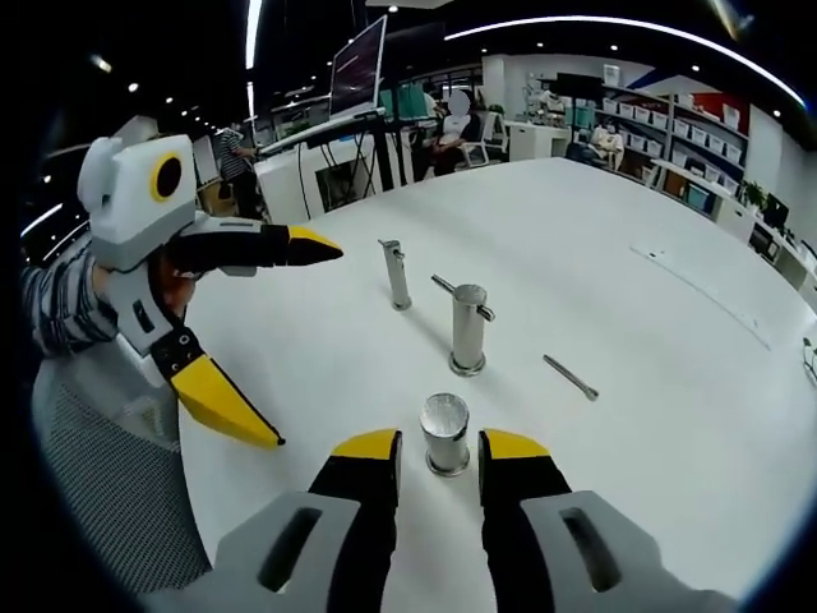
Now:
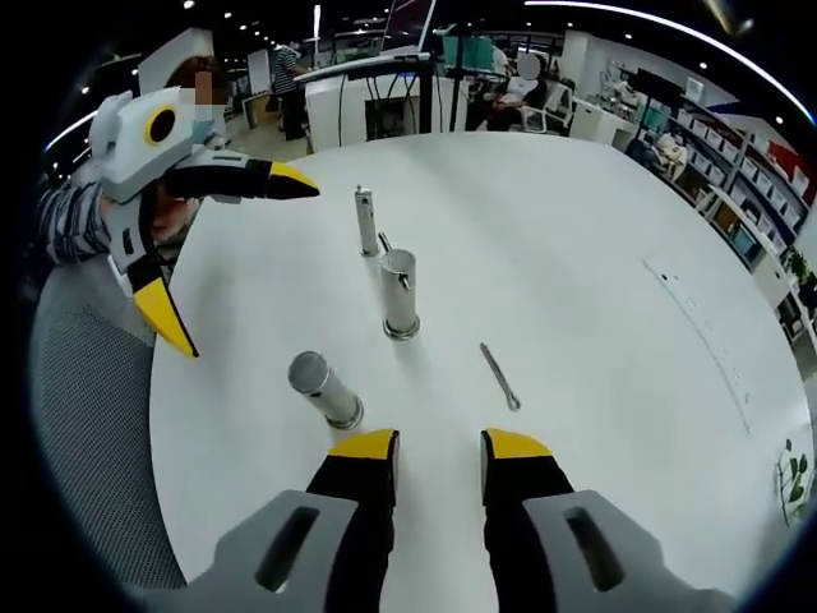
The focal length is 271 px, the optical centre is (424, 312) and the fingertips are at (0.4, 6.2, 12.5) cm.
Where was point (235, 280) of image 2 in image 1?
[262, 363]
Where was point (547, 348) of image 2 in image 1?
[595, 341]
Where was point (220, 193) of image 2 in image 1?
[232, 264]
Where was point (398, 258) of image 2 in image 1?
[470, 292]
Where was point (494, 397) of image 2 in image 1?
[575, 395]
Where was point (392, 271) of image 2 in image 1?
[468, 304]
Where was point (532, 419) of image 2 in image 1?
[614, 403]
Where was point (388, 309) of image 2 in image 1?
[455, 349]
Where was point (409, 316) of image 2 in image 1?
[476, 351]
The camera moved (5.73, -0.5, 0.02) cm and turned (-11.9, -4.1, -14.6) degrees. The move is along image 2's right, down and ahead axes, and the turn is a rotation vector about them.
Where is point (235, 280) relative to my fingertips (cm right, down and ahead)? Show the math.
Same point in image 1: (262, 363)
Lens distortion: too large to triangulate
Depth ≈ 22.3 cm
Right of the camera ≈ -19.0 cm
Down from the camera ≈ -3.2 cm
Offset = (right, down, depth) − fingertips = (-19.0, -3.2, 22.3) − (0.4, 6.2, 12.5) = (-19.4, -9.4, 9.8) cm
Would closing now pinch that exact spot? no
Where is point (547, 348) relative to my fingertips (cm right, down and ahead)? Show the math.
Same point in image 1: (595, 341)
Lens distortion: too large to triangulate
Depth ≈ 18.9 cm
Right of the camera ≈ 9.2 cm
Down from the camera ≈ 2.7 cm
Offset = (right, down, depth) − fingertips = (9.2, 2.7, 18.9) − (0.4, 6.2, 12.5) = (8.8, -3.5, 6.4) cm
Would closing now pinch that exact spot? no
